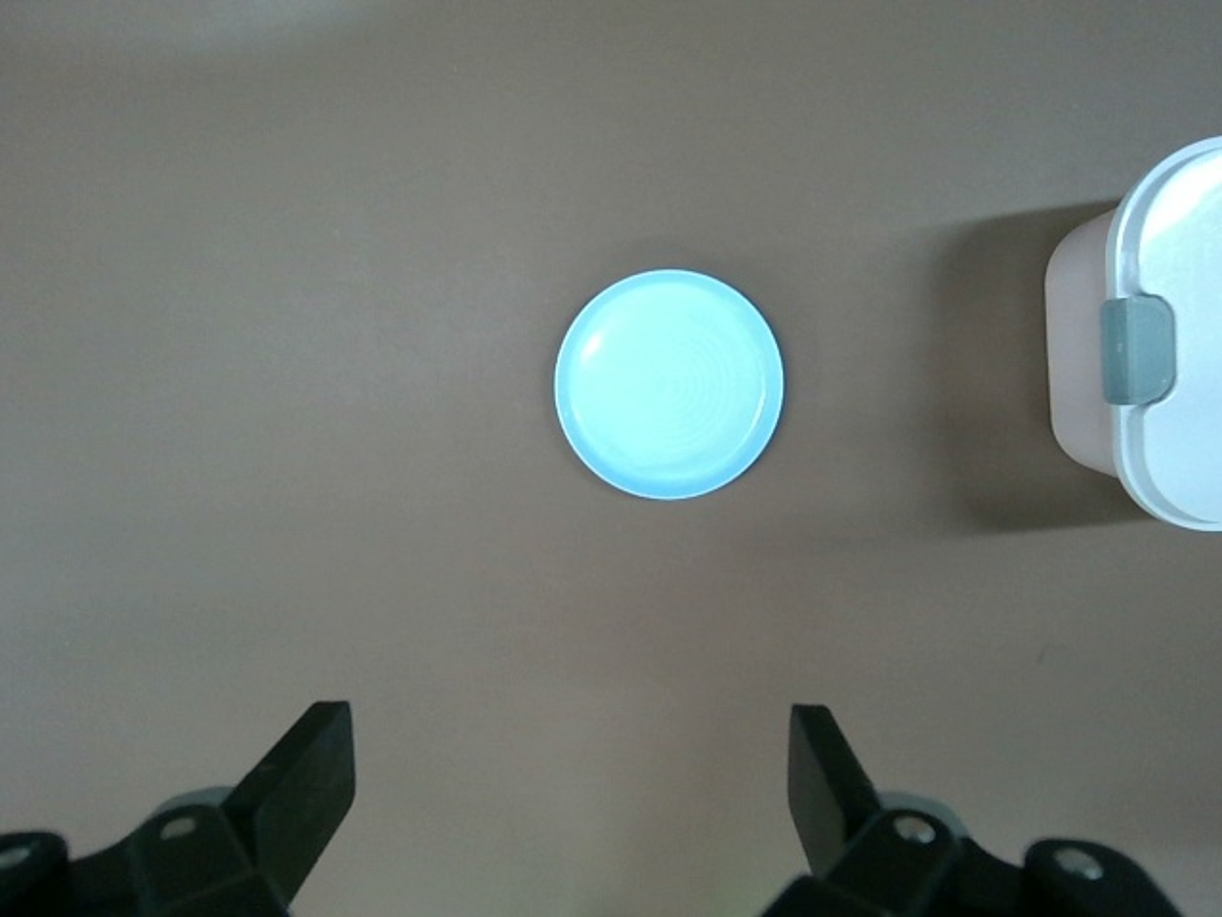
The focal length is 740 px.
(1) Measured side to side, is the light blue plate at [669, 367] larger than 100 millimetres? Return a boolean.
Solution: true
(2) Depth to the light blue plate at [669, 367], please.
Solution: 61.2 centimetres
